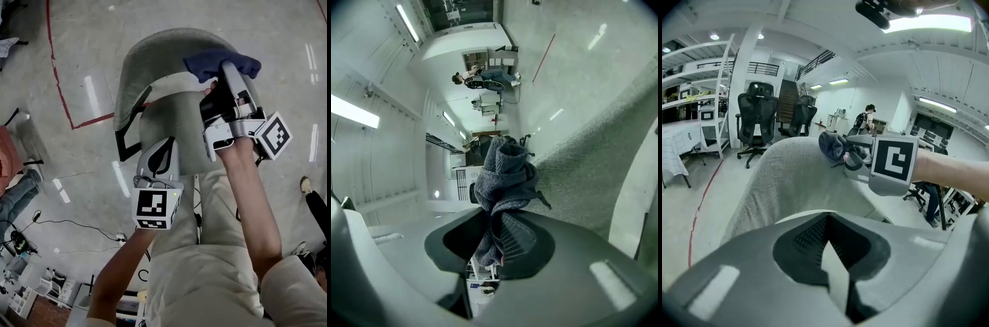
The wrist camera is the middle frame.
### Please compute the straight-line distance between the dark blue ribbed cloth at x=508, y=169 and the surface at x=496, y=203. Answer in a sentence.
The dark blue ribbed cloth at x=508, y=169 and the surface at x=496, y=203 sit about 4 cm from each other.

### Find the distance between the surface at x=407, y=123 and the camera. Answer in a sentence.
The range from the camera to the surface at x=407, y=123 is 188 cm.

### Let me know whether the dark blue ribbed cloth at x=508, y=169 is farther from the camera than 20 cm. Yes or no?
No

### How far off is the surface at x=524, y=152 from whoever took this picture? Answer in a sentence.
The surface at x=524, y=152 lies at roughly 9 cm from the camera.

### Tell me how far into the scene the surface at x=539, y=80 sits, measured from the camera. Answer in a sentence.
The depth at the surface at x=539, y=80 is 109 cm.

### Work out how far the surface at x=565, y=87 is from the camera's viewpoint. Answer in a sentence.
Relative to the camera, the surface at x=565, y=87 sits at a depth of 70 cm.

